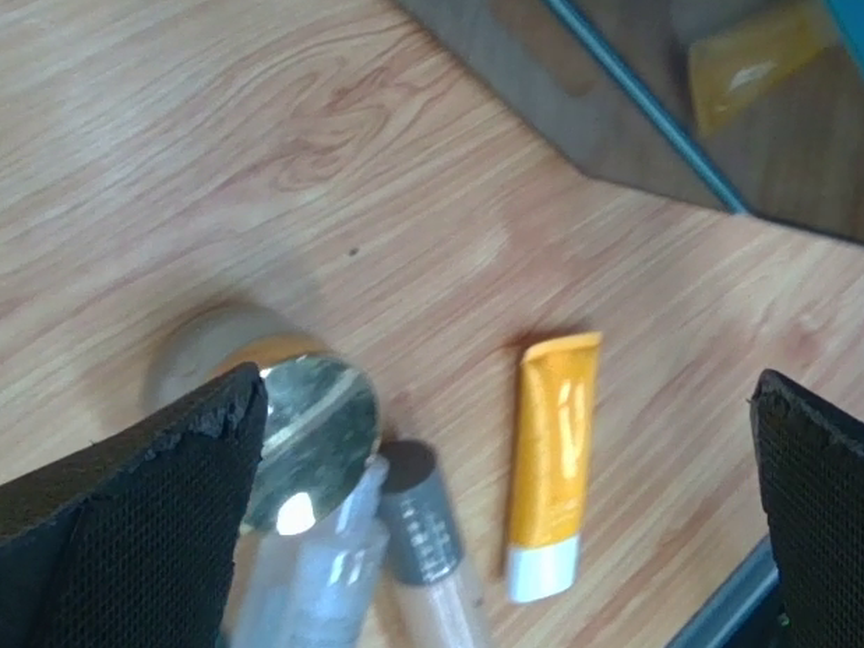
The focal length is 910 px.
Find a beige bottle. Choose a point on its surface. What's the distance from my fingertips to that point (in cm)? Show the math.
Where the fingertips would meet: at (505, 384), depth ≈ 14.9 cm
Beige bottle: at (437, 585), depth ≈ 33.4 cm
Forward = object depth - fingertip depth = 33.4 - 14.9 = 18.5 cm
Right of the fingertips ≈ -2.6 cm
Down from the fingertips ≈ 9.8 cm
Distance = √(forward² + right² + down²) = √(18.5² + (-2.6)² + 9.8²) = 21.1 cm
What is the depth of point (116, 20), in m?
0.238
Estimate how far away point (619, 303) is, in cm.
41.0
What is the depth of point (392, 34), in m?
0.296
